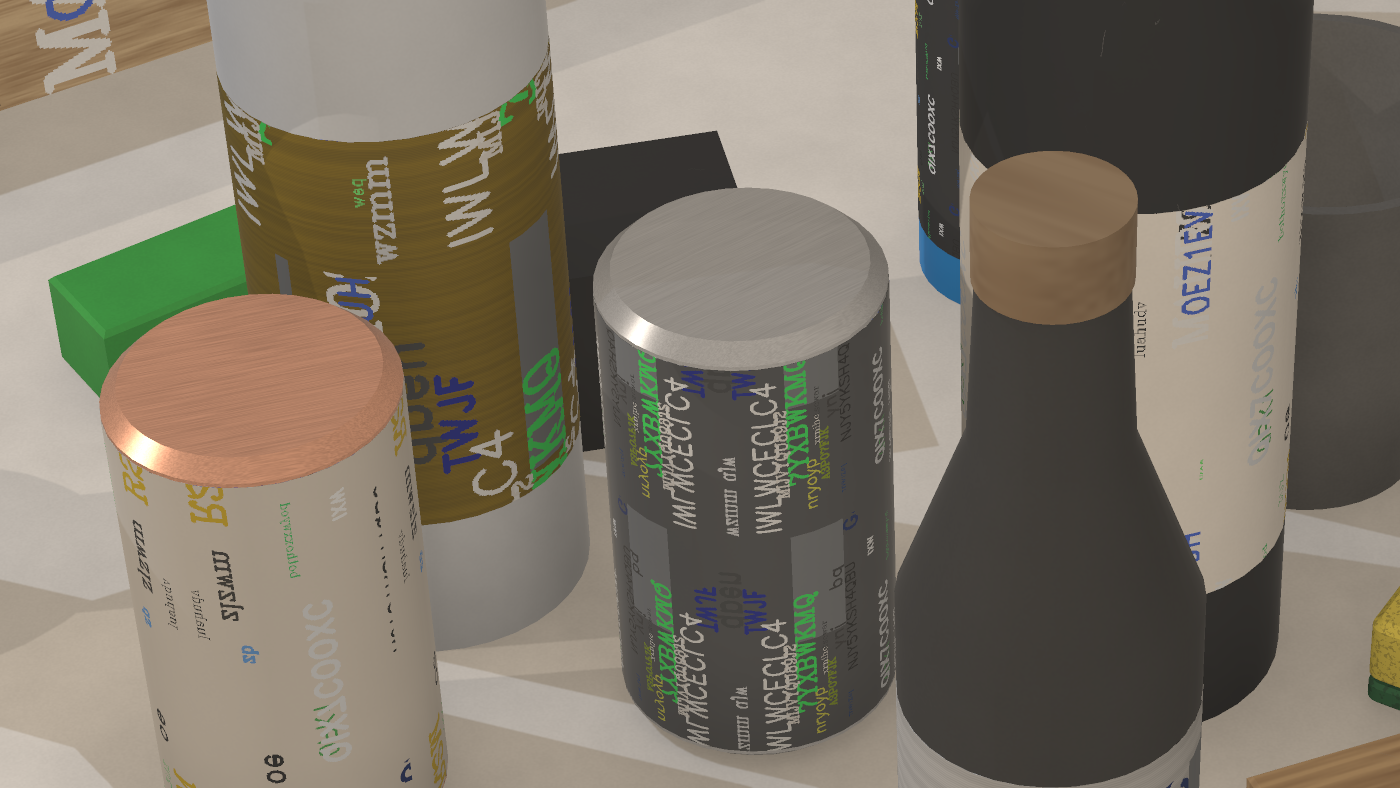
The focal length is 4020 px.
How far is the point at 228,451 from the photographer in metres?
0.849

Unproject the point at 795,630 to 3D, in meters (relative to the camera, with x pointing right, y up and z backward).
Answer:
(0.022, -0.054, -0.918)

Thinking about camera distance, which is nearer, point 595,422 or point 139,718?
point 139,718

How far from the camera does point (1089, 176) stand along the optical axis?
72.4 centimetres

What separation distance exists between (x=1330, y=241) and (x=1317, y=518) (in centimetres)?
9.2

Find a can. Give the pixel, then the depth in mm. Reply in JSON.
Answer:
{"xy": [276, 548], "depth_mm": 858}

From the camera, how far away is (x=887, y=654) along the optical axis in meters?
0.948

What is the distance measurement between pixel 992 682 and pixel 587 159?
1.065 ft

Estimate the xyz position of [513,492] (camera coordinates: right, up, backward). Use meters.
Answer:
(-0.044, -0.023, -0.959)

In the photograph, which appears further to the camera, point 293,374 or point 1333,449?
point 1333,449

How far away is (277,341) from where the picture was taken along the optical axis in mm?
878

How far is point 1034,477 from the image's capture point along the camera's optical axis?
0.739m

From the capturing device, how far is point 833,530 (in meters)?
0.906

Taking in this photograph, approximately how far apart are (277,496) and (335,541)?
0.020m

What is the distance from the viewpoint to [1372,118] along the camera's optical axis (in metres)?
1.009

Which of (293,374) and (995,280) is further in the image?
(293,374)

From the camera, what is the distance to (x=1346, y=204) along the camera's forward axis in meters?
1.024

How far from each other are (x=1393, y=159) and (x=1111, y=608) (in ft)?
0.972
